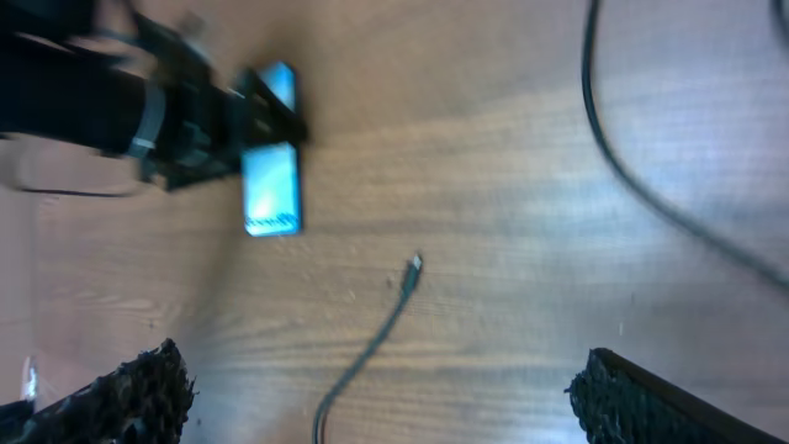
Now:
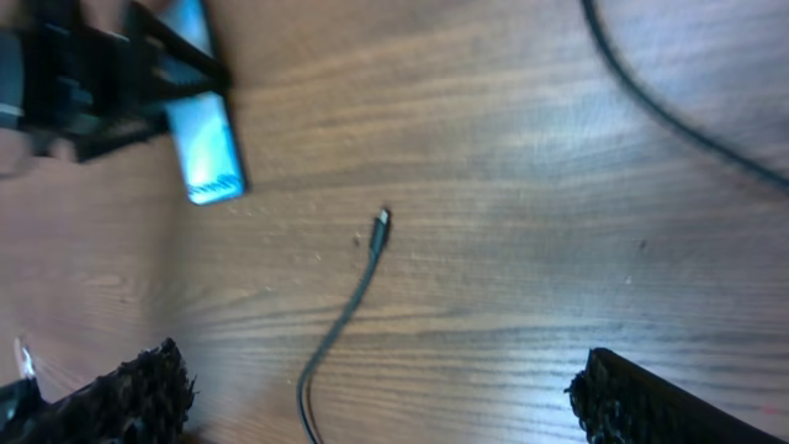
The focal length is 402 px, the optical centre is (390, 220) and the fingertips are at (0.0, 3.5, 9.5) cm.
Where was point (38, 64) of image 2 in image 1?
[172, 111]
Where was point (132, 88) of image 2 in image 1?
[240, 134]
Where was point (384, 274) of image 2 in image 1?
[410, 313]
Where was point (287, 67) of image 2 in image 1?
[351, 132]
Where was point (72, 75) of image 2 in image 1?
[195, 121]
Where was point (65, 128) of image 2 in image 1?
[178, 161]
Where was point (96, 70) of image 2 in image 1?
[215, 119]
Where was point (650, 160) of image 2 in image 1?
[637, 234]
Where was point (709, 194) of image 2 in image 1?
[683, 264]
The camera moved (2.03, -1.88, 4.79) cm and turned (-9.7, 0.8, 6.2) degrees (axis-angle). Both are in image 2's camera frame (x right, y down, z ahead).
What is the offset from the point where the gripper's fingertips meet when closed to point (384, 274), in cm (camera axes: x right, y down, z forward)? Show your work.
In image 1: (410, 313)
Lens distortion: small
Without the rotation = (410, 313) rotated by (9.7, -0.8, -6.2) degrees = (410, 241)
Shift in y = 241 - 274 = -33 px
Pixels from centre = 241 - 220 = 21 px
Depth = (focal length * move down - pixels from centre * move ahead) / shift = (402 * (-1.88) - 21 * 4.79) / (-33) = (-755.76 - 100.59) / (-33) = -856.35 / (-33) = 25.9 cm
Right of the camera = (x - centre x) * depth / focal length = (384 - 390) * 25.9 / 402 = -0.4 cm
Down from the camera = (y - centre y) * depth / focal length = (274 - 220) * 25.9 / 402 = 3.5 cm
From the fingertips = (right, down, depth) - fingertips = (-0.4, 3.5, 25.9) - (0.0, 3.5, 9.5) = (-0.4, 0.0, 16.4) cm
Would the fingertips close on that exact spot? no
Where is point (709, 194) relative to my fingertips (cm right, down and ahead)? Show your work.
In image 1: (683, 264)
Lens distortion: small
Without the rotation = (683, 264) rotated by (9.7, -0.8, -6.2) degrees = (675, 164)
Shift in x = 675 - 709 = -34 px
Pixels from centre = 675 - 390 = 285 px
Depth = (focal length * move right - pixels from centre * move ahead) / shift = (402 * 2.03 - 285 * 4.79) / (-34) = (816.06 - 1365.15) / (-34) = -549.09 / (-34) = 16.1 cm
Right of the camera: about 12.9 cm
Down from the camera: about -1.1 cm
From the fingertips = (right, down, depth) - fingertips = (12.9, -1.1, 16.1) - (0.0, 3.5, 9.5) = (12.9, -4.6, 6.6) cm
Would the fingertips close on that exact spot? no
